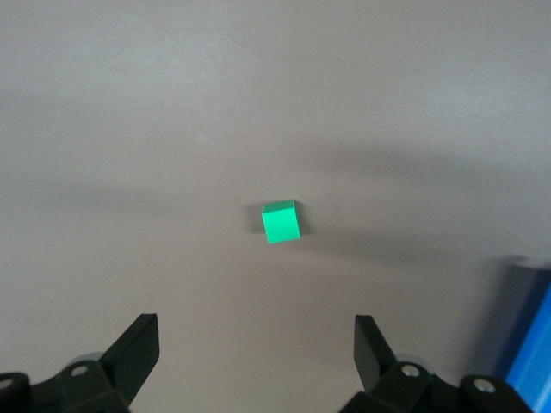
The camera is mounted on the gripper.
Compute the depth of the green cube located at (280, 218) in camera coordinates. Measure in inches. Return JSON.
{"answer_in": 13.9}
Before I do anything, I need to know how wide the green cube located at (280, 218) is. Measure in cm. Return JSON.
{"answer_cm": 3.5}
